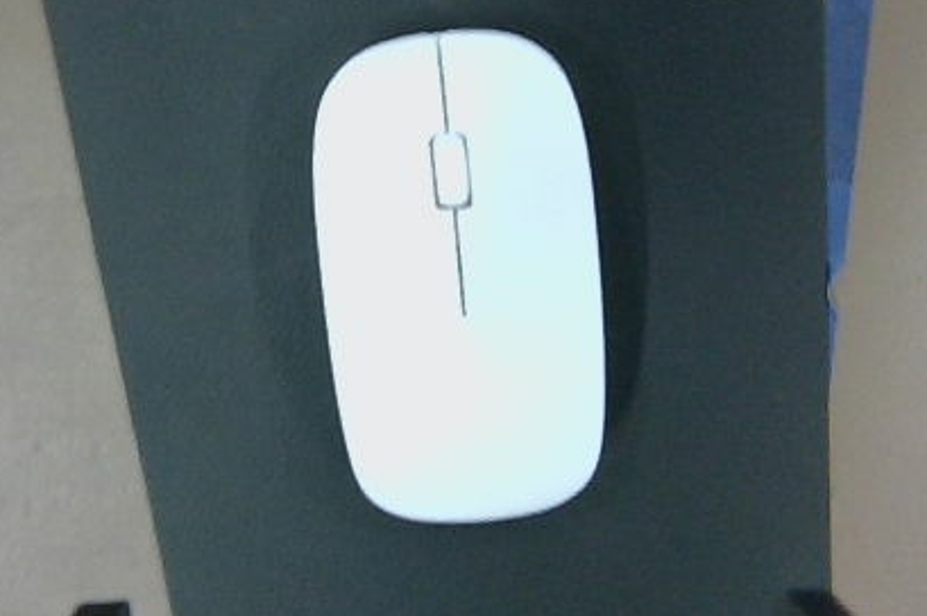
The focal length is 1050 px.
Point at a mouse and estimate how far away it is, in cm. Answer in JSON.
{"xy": [452, 161], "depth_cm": 21.9}
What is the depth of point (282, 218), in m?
0.237
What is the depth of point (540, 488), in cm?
24.1
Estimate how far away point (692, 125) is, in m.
0.229
